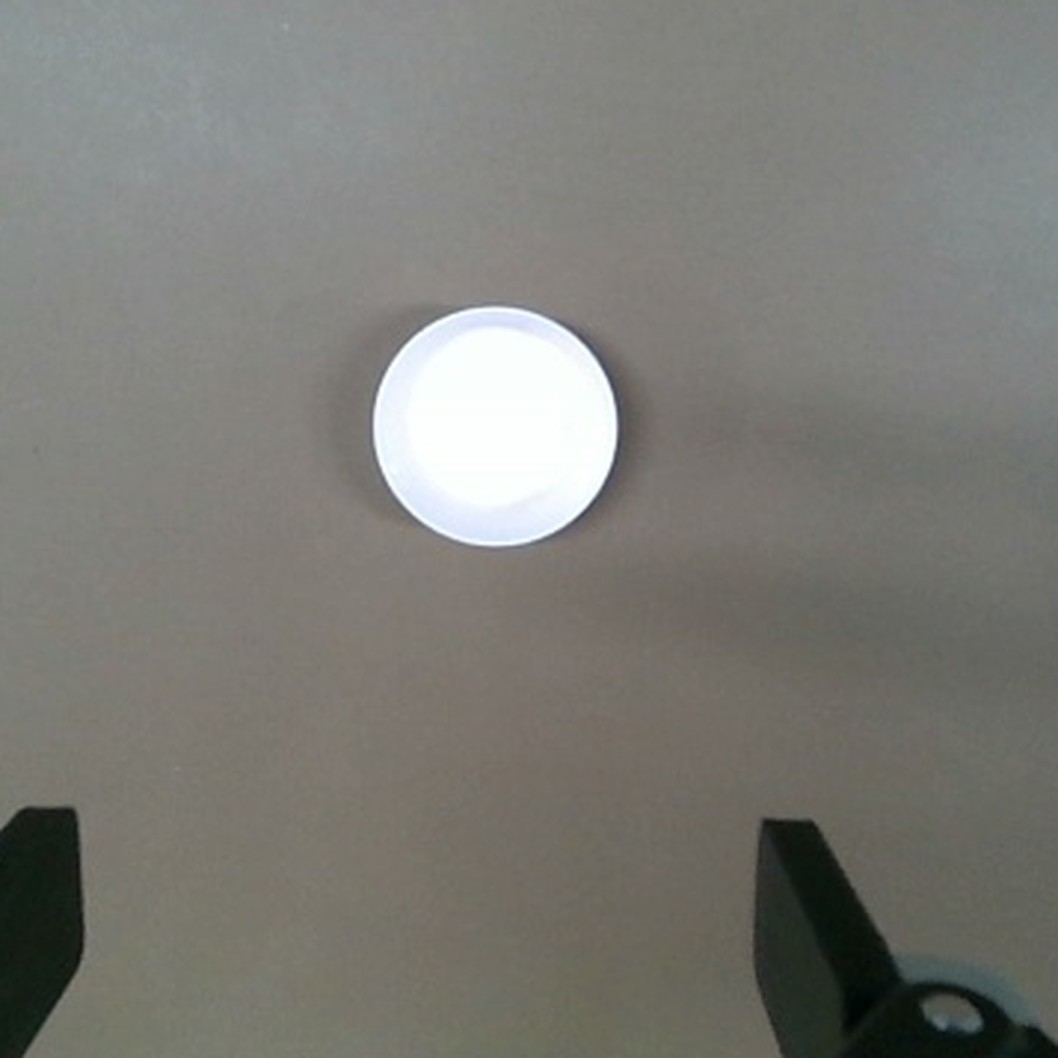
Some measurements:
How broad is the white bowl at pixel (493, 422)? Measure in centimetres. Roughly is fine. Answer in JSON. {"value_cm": 12}
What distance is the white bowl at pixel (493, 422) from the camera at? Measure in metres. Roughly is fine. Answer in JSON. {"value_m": 0.61}
